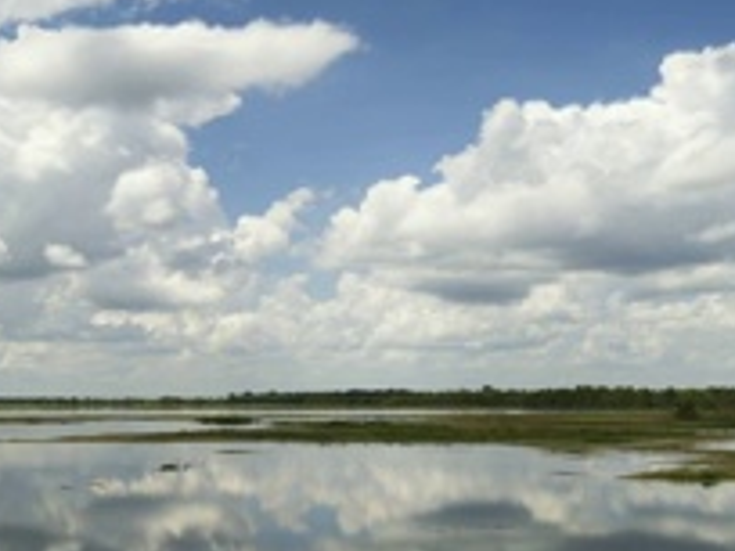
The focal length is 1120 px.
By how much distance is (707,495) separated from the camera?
181 feet

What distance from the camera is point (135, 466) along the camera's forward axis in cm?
7462

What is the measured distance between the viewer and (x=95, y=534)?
42527 mm

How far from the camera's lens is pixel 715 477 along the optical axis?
63730 millimetres

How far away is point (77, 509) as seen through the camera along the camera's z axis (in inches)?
1973

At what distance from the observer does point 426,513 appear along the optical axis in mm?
49192

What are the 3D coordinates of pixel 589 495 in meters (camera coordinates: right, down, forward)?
(11.13, 11.24, 55.57)

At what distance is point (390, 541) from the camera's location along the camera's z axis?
40.6 meters

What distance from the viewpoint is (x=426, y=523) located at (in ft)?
149

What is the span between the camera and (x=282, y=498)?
5484 centimetres

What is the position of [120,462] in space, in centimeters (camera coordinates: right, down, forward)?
(-1755, 1353, 7801)

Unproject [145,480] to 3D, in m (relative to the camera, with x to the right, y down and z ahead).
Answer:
(-12.91, 12.13, 63.84)
